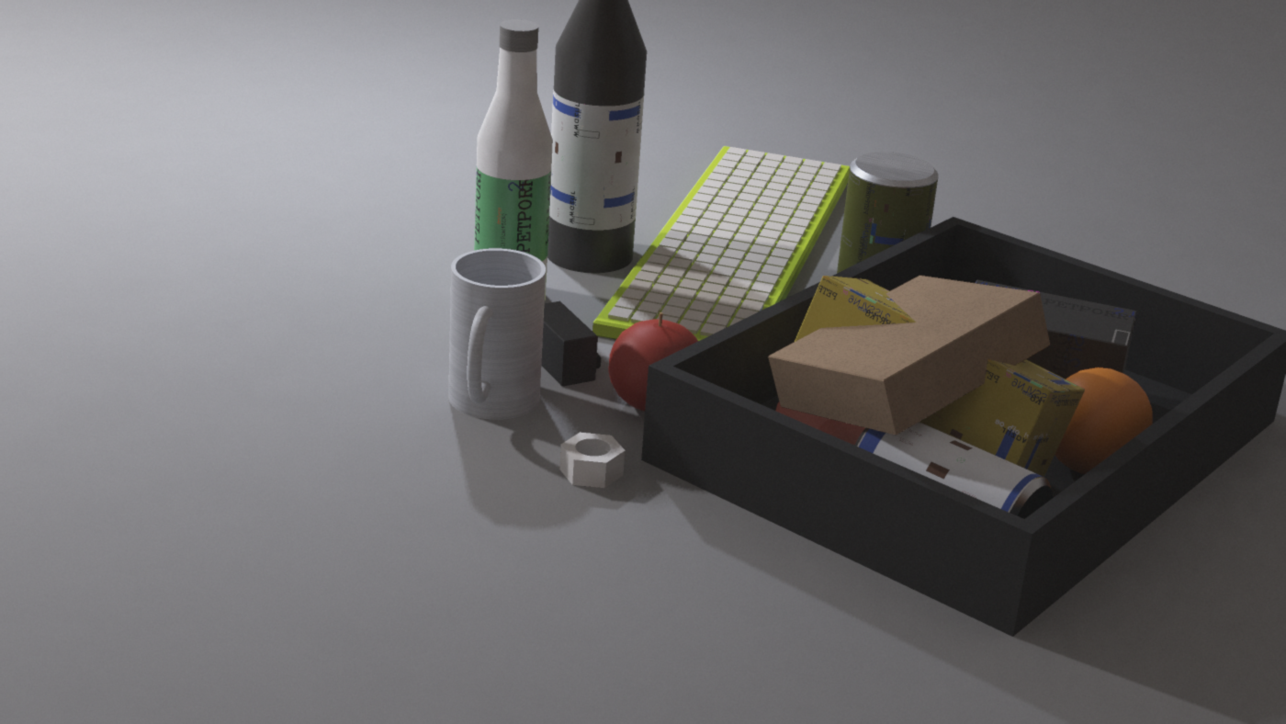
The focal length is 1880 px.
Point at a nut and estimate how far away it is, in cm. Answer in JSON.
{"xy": [592, 459], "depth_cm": 128.1}
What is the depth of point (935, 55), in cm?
222.4
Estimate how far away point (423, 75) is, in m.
2.037
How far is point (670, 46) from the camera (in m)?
2.189
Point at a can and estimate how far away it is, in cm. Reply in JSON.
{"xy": [885, 204], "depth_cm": 154.9}
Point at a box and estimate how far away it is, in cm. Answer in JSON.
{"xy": [911, 355], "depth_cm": 122.4}
